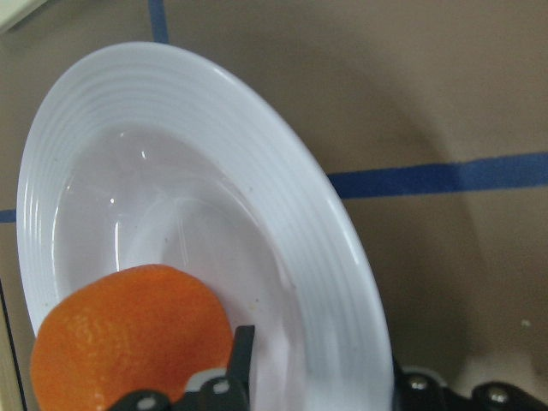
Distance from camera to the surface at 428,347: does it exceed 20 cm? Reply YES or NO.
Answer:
NO
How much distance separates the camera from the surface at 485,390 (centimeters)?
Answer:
10 cm
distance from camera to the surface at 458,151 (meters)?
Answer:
0.12 m
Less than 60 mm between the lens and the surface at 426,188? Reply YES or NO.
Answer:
NO
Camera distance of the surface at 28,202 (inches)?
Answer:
8 in
